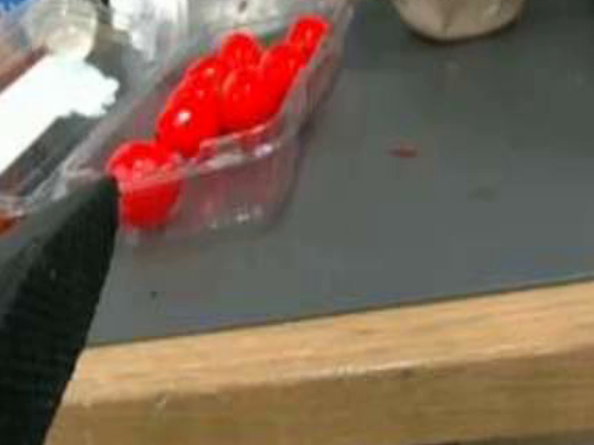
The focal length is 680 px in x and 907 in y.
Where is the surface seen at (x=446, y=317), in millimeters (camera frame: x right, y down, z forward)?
(45, 21, 202)

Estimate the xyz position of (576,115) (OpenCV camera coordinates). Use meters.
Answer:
(0.122, -0.035, 0.287)

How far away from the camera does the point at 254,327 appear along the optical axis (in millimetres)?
225

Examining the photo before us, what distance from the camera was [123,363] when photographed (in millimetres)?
227

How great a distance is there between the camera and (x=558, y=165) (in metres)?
0.255

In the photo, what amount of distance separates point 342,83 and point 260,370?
0.211 m

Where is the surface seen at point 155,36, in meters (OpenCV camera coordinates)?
(-0.097, -0.095, 0.466)

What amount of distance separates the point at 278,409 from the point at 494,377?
63 millimetres

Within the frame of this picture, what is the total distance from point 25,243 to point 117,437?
13.3 centimetres

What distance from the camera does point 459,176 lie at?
26.8cm

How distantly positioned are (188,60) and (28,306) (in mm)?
328

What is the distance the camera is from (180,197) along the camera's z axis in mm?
274

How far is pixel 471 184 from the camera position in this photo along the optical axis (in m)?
0.261

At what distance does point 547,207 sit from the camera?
23.4cm

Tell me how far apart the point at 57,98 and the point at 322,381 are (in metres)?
0.239

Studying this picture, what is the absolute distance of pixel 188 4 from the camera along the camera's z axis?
0.462m

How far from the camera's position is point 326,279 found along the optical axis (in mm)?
234

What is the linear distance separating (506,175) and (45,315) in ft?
0.664
